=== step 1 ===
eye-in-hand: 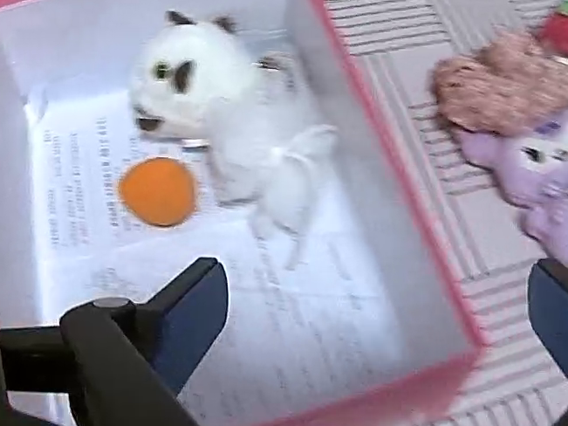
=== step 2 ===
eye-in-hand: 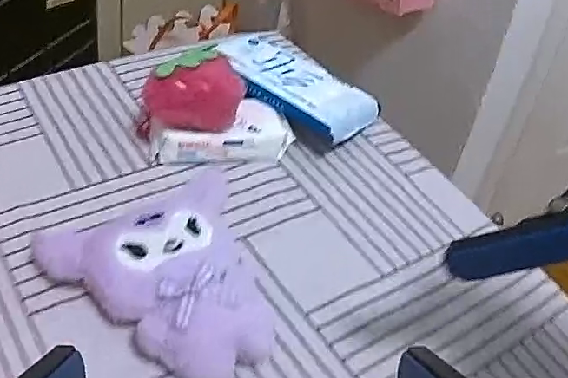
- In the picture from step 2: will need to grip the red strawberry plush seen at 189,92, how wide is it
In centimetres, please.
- Roughly 5.8 cm.
